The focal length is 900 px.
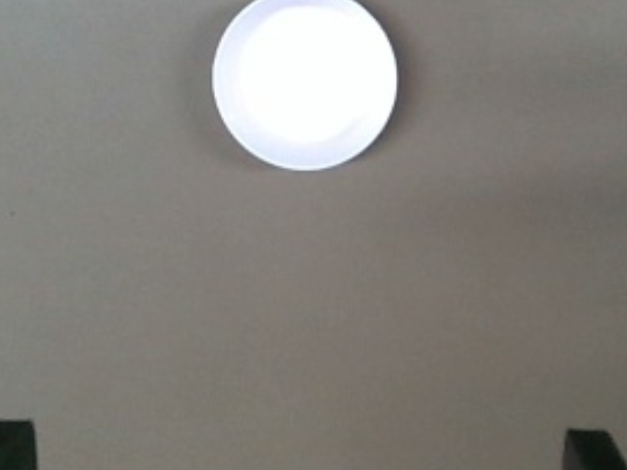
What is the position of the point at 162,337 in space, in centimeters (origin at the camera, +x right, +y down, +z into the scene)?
(-10.9, 7.3, 66.5)

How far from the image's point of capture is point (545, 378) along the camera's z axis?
26.20 inches

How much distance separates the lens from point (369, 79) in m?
0.60

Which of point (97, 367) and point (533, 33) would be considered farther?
point (97, 367)

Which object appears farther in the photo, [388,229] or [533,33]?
[388,229]

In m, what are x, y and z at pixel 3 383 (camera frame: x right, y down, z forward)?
(-0.226, 0.107, 0.677)

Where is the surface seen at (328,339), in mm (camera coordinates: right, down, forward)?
(12, 75, 662)

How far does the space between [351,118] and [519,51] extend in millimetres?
126

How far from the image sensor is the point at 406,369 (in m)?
0.67

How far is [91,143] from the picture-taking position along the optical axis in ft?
2.06

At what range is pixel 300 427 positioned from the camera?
680mm

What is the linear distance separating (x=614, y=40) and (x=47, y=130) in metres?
0.40

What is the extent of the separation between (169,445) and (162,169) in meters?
0.21

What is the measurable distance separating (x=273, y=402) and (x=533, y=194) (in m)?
0.24

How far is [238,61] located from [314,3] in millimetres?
65

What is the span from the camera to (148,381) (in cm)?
67.4

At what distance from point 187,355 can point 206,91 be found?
0.19 m

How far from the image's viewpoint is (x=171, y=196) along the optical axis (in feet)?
2.09

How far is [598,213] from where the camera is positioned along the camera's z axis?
2.074 feet

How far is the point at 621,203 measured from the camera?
630 millimetres

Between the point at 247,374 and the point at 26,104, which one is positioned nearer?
the point at 26,104
